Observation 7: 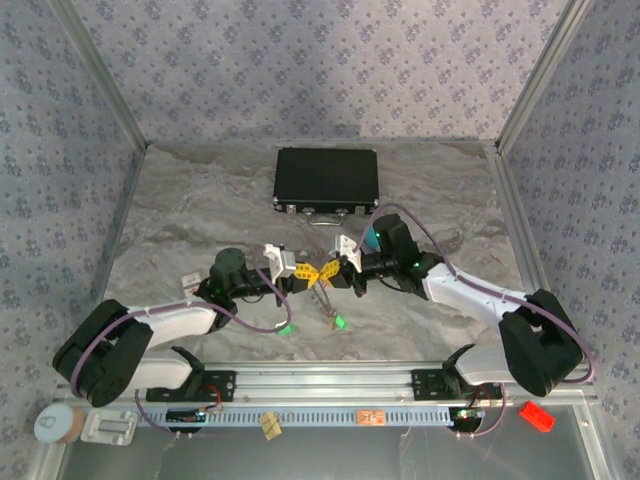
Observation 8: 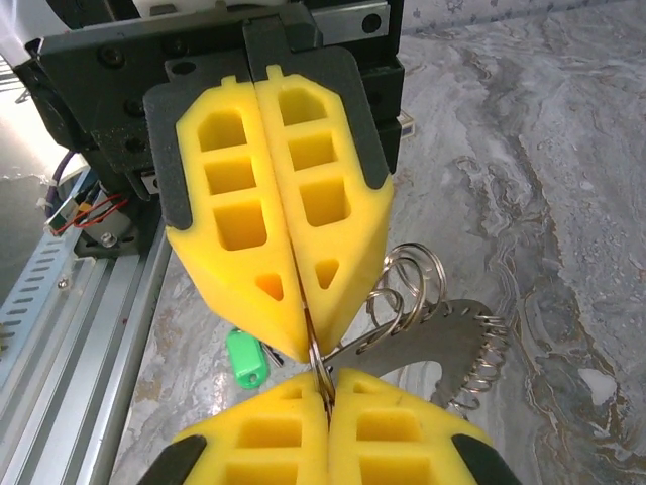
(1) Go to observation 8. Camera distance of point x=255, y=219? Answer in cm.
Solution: 8.8
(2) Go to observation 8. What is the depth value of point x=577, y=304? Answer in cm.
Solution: 26.4
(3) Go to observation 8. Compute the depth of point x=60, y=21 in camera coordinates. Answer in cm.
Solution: 27.8
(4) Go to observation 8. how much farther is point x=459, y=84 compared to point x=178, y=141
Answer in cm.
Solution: 37.9
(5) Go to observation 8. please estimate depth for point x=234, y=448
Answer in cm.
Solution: 6.2
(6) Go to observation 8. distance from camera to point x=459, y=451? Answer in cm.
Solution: 5.9
